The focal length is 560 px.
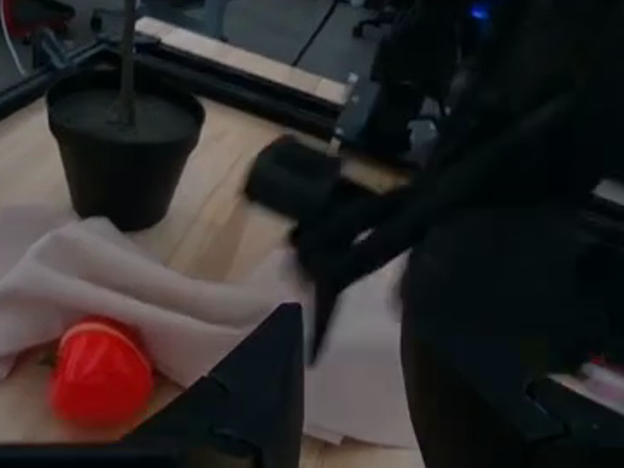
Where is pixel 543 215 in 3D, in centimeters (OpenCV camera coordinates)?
(7.0, -0.6, 17.0)

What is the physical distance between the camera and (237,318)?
1.198 feet

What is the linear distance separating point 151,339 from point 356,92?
1.580 ft

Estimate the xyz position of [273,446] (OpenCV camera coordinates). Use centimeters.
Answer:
(-0.5, 2.5, 6.6)

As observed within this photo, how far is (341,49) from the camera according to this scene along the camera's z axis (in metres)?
3.419

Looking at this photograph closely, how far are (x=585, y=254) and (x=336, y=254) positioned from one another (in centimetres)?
9.7

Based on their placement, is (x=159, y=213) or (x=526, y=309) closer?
(x=526, y=309)

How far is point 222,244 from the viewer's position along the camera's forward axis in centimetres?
48.7

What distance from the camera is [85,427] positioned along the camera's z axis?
0.325m

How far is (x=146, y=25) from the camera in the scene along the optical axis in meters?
0.798

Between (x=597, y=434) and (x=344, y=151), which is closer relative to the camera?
(x=597, y=434)

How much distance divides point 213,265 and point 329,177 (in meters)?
0.254

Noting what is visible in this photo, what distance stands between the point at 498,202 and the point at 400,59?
0.443m

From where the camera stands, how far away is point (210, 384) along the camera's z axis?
7.2cm

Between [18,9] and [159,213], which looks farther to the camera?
[18,9]

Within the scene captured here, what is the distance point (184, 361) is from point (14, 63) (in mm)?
2486

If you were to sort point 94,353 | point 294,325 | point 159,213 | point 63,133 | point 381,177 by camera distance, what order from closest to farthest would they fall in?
point 294,325 → point 94,353 → point 63,133 → point 159,213 → point 381,177

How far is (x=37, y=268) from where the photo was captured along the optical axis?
33.4 cm

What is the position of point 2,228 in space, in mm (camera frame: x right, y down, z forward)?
(-232, -4, 413)

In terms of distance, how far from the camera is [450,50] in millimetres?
563

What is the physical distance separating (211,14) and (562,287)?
2.441 meters

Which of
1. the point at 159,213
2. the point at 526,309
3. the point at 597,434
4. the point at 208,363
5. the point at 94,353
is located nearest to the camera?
the point at 597,434

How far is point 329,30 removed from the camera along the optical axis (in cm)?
362.2
